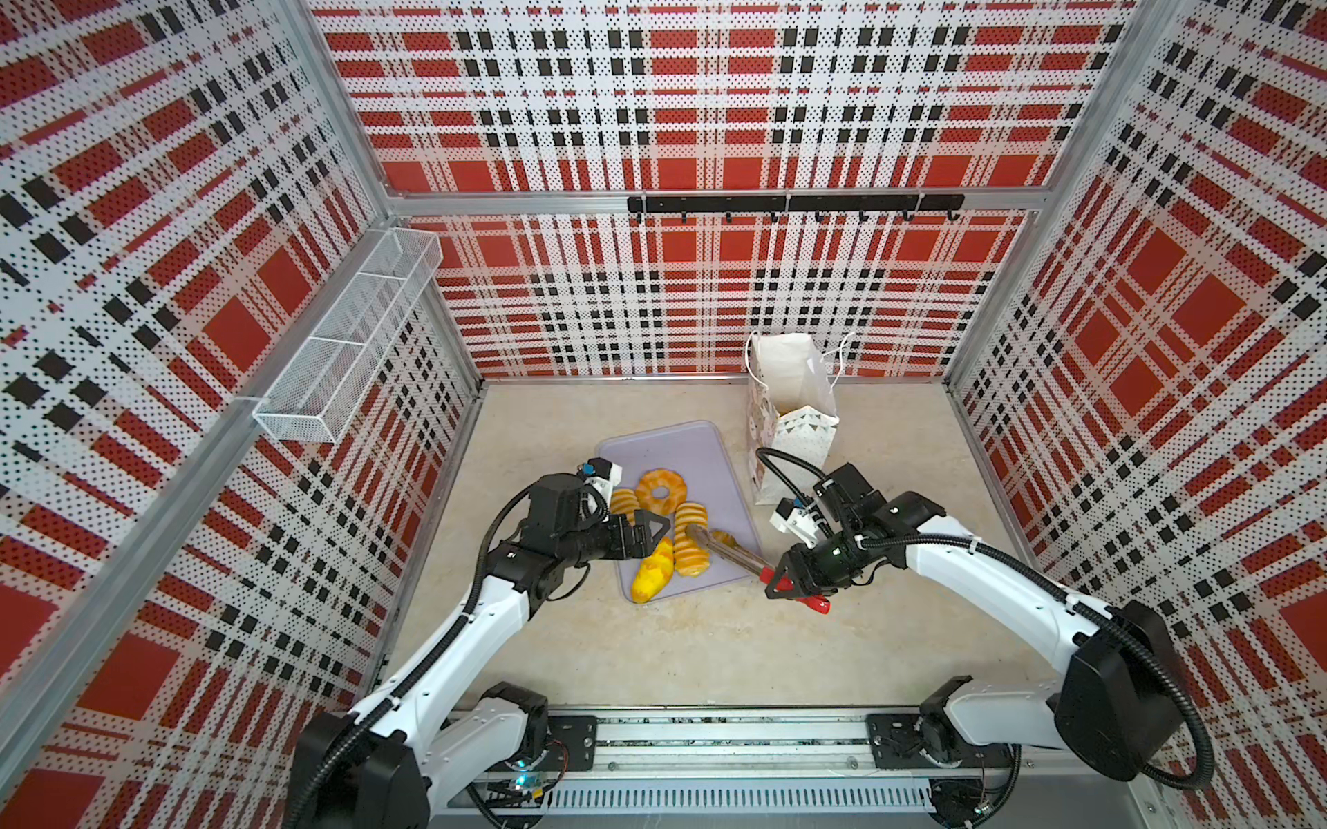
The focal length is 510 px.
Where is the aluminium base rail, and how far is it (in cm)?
(660, 770), 73.7 cm
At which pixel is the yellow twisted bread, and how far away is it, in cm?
(656, 570), 88.6 cm
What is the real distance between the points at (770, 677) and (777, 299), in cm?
75.6
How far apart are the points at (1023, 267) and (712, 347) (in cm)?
65.8
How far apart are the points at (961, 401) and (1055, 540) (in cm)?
42.1
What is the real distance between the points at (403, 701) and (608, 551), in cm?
32.0
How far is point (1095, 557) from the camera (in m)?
0.845
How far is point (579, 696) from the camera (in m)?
0.803
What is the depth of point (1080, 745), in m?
0.448
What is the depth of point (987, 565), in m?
0.507
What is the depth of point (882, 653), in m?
0.853
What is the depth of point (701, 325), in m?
1.180
